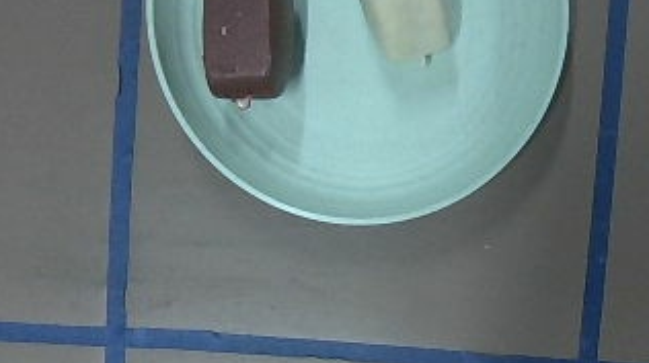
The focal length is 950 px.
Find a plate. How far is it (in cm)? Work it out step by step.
Pixel: (350, 156)
Endpoints: (146, 17), (567, 17)
Span in pixels = 567 − 146 = 421 px
Real span ≈ 19.9 cm
Distance = focal length × real span ÷ span in pixels = 950 × 19.9 ÷ 421 = 44.9 cm
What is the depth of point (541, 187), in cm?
48.5
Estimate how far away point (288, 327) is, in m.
0.487
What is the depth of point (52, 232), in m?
0.480
